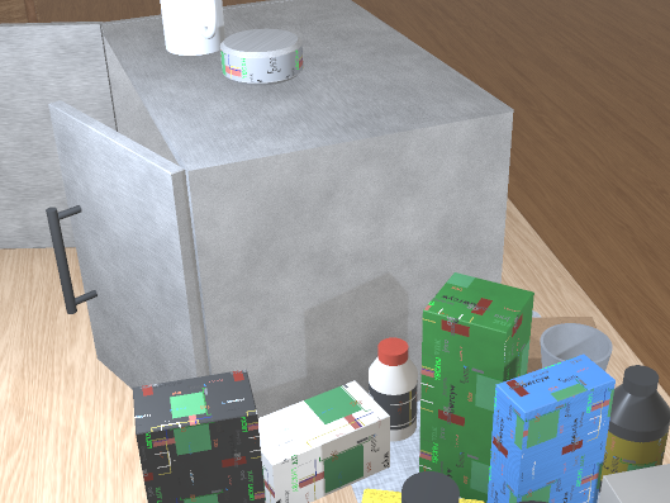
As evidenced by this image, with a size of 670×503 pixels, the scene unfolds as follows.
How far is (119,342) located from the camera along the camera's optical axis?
1.030 meters

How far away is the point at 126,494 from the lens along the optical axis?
36.13 inches

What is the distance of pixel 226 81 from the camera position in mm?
984

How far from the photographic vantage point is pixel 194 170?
0.802 metres

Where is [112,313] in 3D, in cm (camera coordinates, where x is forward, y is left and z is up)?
(101.6, 23.8, -6.6)

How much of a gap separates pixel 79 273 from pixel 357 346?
1.605ft

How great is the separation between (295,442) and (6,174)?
24.83 inches

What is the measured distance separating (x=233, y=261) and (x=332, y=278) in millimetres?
102

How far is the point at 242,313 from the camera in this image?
2.913 feet

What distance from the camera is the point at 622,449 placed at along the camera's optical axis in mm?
859

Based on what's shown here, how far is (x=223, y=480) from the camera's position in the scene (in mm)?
793

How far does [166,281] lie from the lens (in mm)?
881

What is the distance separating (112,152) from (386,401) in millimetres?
357

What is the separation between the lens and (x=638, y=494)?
83.5cm

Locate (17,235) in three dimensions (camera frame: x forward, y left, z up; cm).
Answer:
(132.1, 44.0, 2.3)

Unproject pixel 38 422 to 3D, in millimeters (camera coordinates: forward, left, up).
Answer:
(1014, 315, -182)

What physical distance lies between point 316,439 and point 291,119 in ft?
0.976
